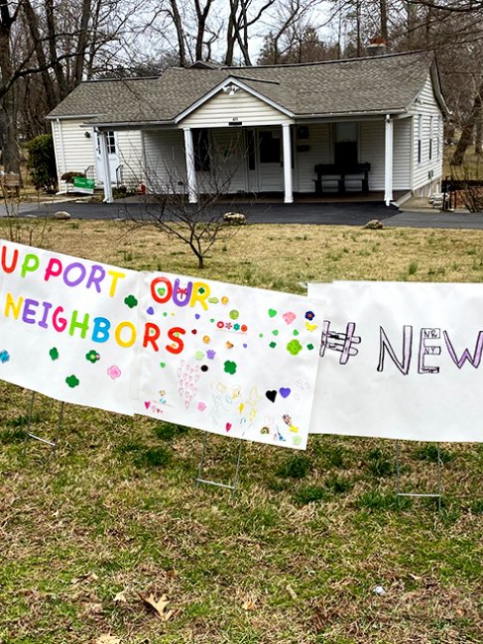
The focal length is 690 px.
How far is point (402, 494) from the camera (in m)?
3.77
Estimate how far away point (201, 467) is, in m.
3.94
